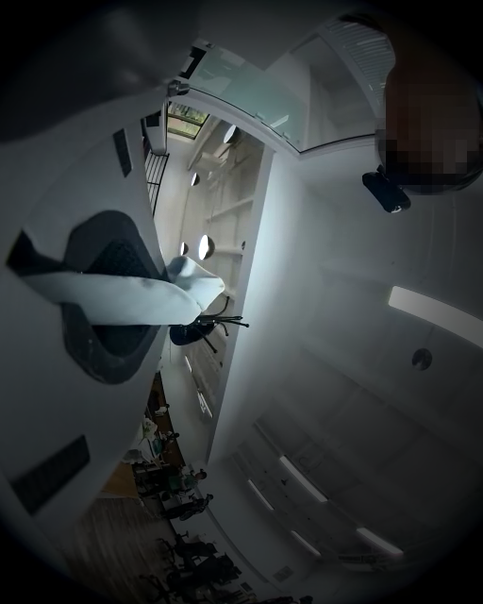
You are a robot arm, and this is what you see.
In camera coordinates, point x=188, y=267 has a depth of 0.1 m.
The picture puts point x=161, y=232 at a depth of 5.0 m.
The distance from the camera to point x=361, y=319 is 1.8 m.
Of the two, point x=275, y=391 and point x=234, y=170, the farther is point x=234, y=170.
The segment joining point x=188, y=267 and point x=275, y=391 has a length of 3.8 m.
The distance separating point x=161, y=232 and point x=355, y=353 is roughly 7.1 m.
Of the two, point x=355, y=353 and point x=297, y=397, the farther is point x=297, y=397.
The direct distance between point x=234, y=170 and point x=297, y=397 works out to 6.8 m.
